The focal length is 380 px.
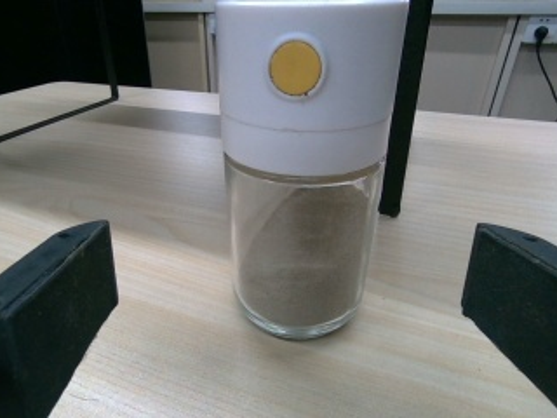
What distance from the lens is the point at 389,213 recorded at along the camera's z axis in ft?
0.869

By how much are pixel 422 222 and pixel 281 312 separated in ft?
0.471

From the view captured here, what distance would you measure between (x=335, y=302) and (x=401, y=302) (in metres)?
0.051

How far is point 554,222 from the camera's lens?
0.875ft

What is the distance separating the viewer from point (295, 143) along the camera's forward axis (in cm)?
12.2

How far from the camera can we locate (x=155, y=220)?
0.255 m

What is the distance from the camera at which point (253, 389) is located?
149 millimetres

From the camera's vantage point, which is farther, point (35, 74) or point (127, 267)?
point (35, 74)

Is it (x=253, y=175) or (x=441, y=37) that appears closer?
(x=253, y=175)

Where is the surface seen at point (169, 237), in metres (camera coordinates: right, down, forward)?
(-0.070, 0.018, 0.237)

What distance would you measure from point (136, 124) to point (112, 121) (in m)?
0.036

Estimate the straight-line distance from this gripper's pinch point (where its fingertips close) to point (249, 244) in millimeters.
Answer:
40

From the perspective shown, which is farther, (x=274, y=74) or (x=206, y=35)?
(x=206, y=35)

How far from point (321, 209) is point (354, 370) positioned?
72 mm

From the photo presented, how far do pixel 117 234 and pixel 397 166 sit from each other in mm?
182

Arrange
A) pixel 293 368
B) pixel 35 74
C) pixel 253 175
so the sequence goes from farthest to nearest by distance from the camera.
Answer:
1. pixel 35 74
2. pixel 293 368
3. pixel 253 175

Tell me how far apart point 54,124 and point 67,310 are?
45.9cm

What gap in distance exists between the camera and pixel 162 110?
0.495 metres

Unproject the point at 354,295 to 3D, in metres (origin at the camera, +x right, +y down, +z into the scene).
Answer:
(0.033, 0.038, 0.168)

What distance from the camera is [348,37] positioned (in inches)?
4.24

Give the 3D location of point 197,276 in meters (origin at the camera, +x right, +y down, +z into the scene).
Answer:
(-0.045, 0.037, 0.207)

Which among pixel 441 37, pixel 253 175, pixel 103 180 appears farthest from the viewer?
pixel 441 37

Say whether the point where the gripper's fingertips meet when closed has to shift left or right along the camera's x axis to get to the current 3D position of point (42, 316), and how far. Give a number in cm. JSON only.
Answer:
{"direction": "left", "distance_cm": 3.9}

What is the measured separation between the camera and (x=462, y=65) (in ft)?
4.313

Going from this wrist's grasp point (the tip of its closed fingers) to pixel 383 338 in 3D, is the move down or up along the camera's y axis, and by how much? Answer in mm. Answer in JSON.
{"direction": "down", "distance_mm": 50}

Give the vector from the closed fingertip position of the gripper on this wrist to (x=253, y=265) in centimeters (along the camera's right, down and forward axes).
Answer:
(-1.1, 1.4, 4.3)

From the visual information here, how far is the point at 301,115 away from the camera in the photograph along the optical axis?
117mm
